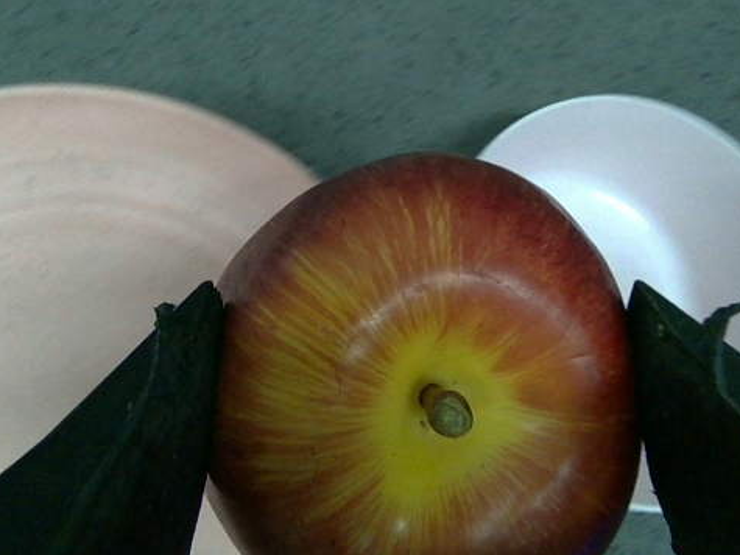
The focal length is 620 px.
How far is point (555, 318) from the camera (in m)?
0.086
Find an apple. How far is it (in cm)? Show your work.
Pixel: (427, 378)
Edge pixels: (223, 355), (630, 355)
Span in pixels = 630 - 223 = 407 px
True span ≈ 5.8 cm
Depth = focal length * true span / span in pixels = 620 * 5.8 / 407 = 8.8 cm
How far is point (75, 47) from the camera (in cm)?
22.0
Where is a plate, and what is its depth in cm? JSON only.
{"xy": [683, 214], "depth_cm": 22.0}
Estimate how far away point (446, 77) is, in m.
0.241
